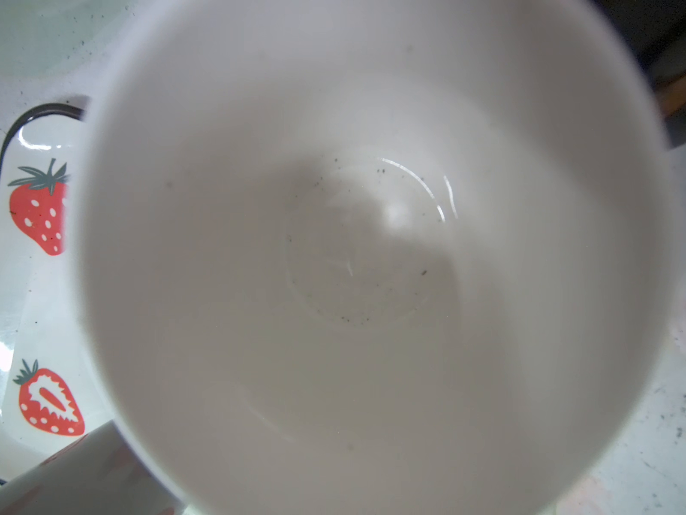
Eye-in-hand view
Input: The point at [67, 16] from the point at [73, 426], distance?
[A] 38.6 inches [B] 6.1 inches [C] 20.8 inches [D] 11.2 inches
Output: [D]
Input: what depth is the point at [123, 460] at
[A] 3.4 inches [B] 1.8 inches [C] 6.2 inches
Output: [C]
Input: please estimate depth for the point at [46, 293]
[A] 16.3 inches [B] 8.7 inches
Output: [B]
Input: What's the spatial distance between the point at [52, 122] and the point at [46, 293]?
[A] 15.0 inches [B] 2.6 inches [C] 4.6 inches [D] 8.3 inches
Output: [C]
Input: Tell me the distance from the viewpoint to the point at [52, 122].
[A] 8.0 inches [B] 13.0 inches
Output: [A]
Input: need distance the point at [123, 460] to the point at [63, 132]
[A] 3.7 inches [B] 8.1 inches
Output: [B]
